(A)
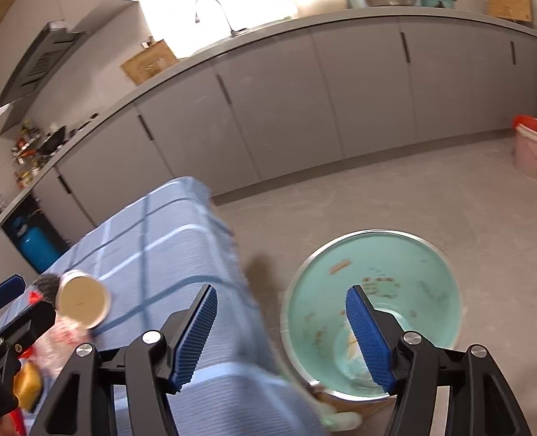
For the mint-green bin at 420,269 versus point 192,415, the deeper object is the mint-green bin at 420,269.
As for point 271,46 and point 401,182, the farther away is point 401,182.
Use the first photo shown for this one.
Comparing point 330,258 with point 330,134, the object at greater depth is point 330,134.
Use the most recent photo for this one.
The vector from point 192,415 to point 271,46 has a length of 109.0cm.
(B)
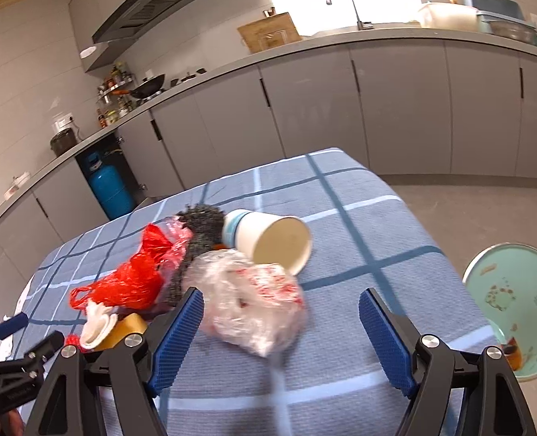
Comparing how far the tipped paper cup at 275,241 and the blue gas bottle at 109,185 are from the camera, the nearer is the tipped paper cup.
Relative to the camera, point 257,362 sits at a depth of 17.2cm.
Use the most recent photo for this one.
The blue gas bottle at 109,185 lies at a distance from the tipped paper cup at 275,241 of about 189.1cm.
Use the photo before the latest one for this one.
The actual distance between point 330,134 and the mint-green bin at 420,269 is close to 90.1cm.
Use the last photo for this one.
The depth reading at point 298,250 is 24.2cm.
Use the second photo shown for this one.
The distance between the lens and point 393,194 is 29.7cm.
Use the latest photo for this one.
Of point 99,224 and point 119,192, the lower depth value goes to point 99,224.
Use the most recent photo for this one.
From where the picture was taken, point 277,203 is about 35.8cm away.
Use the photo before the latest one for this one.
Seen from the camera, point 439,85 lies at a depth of 84.5cm.
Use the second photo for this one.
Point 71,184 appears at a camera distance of 126.4cm.
